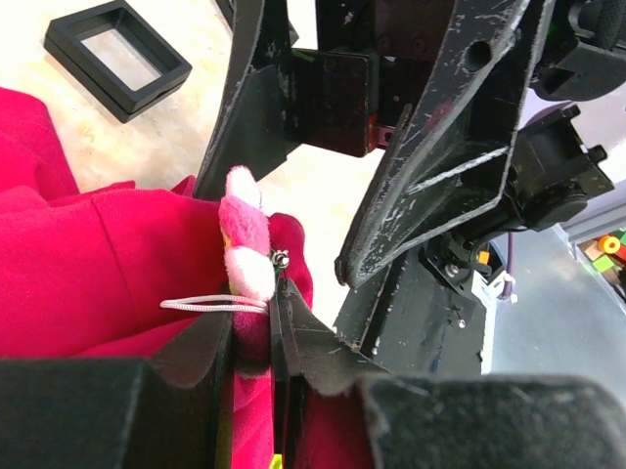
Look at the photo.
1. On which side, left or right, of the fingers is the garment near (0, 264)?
Pretty sure it's left.
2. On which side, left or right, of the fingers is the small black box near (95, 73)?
Pretty sure it's left.
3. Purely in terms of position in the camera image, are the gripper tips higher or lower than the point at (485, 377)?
In the camera image, the gripper tips appear higher than the point at (485, 377).
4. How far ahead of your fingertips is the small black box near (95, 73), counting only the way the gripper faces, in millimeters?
162 millimeters forward.
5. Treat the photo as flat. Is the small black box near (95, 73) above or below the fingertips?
In the photo, the small black box near (95, 73) is above the fingertips.
